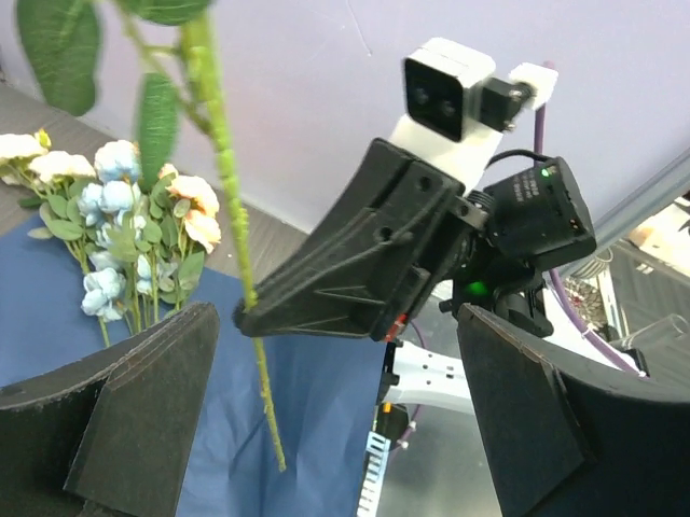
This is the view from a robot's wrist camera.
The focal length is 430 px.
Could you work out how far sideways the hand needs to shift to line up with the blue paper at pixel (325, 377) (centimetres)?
left by 1.9
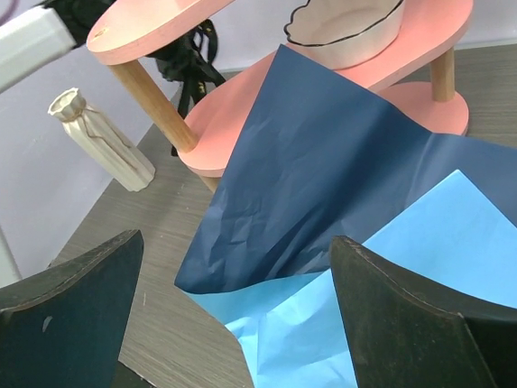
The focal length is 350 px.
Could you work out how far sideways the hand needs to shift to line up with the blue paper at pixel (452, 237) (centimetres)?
right by 14.5
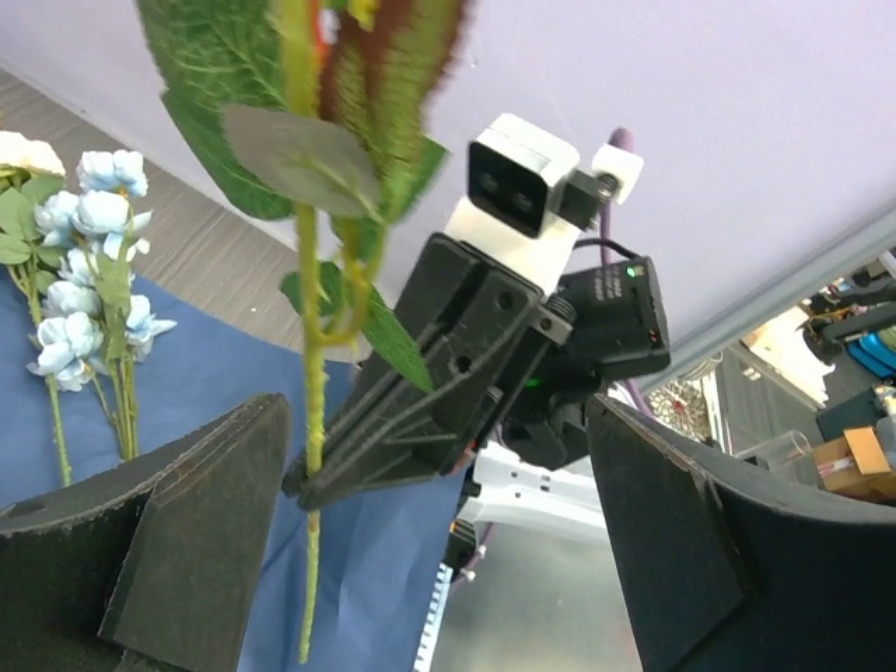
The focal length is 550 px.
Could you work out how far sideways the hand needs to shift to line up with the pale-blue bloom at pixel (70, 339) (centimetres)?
left by 31.1
